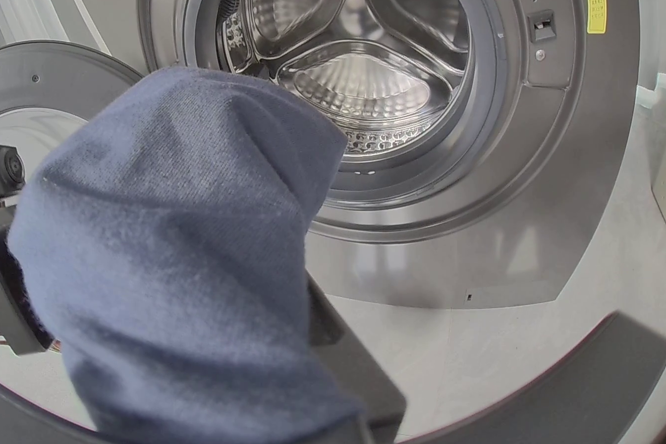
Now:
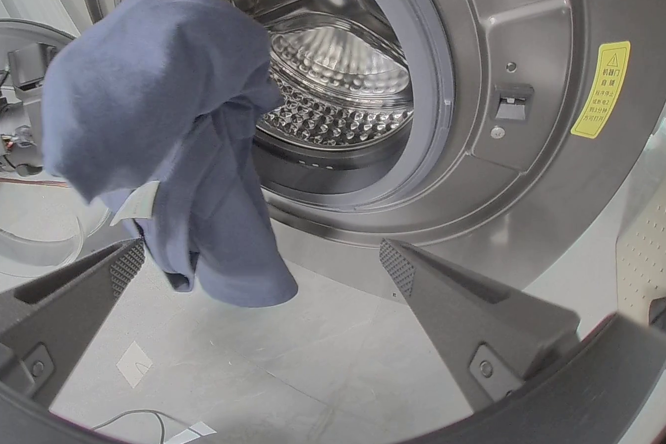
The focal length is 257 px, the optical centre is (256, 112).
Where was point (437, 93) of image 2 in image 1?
[491, 31]
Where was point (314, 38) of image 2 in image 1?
[334, 70]
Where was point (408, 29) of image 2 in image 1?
out of view
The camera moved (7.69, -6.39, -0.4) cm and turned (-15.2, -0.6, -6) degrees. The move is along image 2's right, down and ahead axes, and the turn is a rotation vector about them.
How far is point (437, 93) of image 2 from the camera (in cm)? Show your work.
Match in image 1: (491, 31)
Lens distortion: too large to triangulate
Depth ≈ 12.4 cm
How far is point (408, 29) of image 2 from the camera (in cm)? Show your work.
Match in image 1: out of view, so can't triangulate
Depth ≈ 11.3 cm
